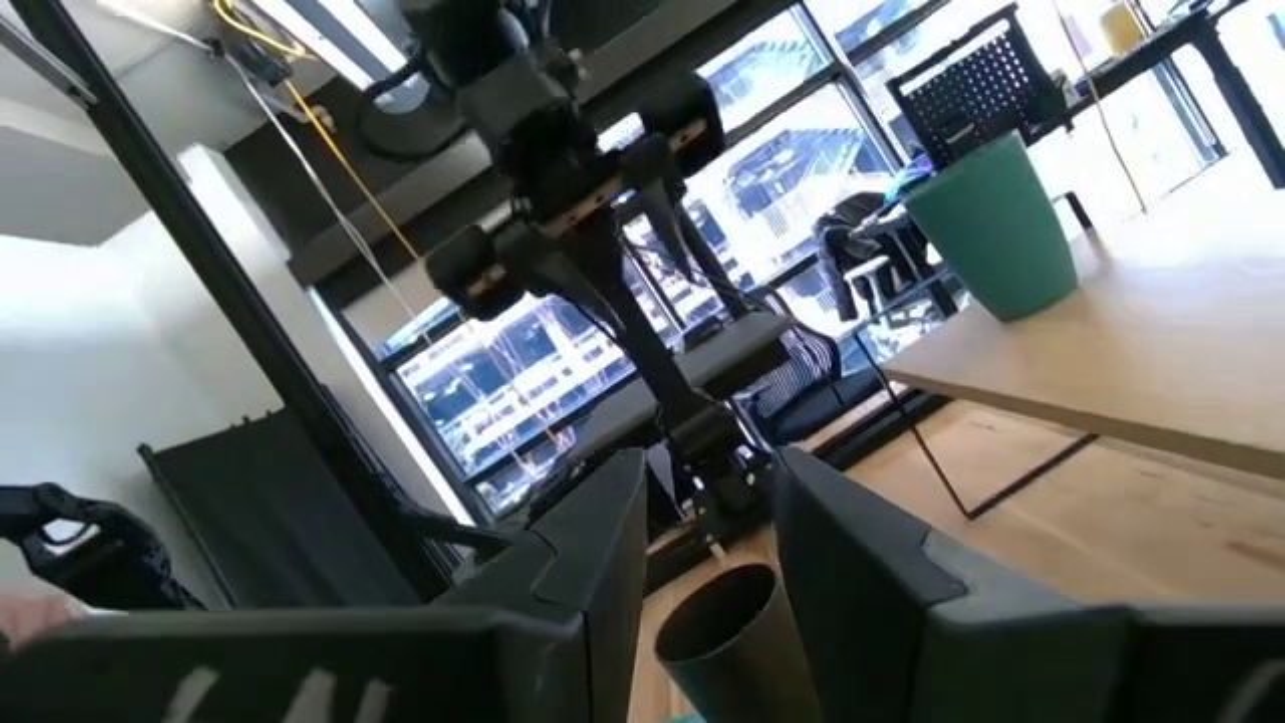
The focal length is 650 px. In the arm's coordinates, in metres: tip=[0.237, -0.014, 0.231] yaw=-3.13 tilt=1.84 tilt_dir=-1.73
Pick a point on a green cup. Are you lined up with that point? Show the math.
Green cup: at (998, 221)
Where the gripper would land if lowered vertically: below the picture
Gap right in the picture ~ 0.221 m
Gap up in the picture ~ 0.294 m
Picture right, in the arm's axes = (cos(yaw), sin(yaw)) = (cos(-3.13), sin(-3.13)) = (-1.000, -0.012)
Picture up, in the arm's axes = (-sin(yaw), cos(yaw)) = (0.012, -1.000)
Move = gap right * picture right + gap up * picture up = 0.221 * (-1.000, -0.012) + 0.294 * (0.012, -1.000) = (-0.217, -0.297) m
New position = tip + move = (0.237, -0.014) + (-0.217, -0.297) = (0.020, -0.311) m
Length of the move = sqrt((-0.217)**2 + (-0.297)**2) = 0.368 m
Lined up (within 0.02 m)? 0.368 >= 0.02, so no
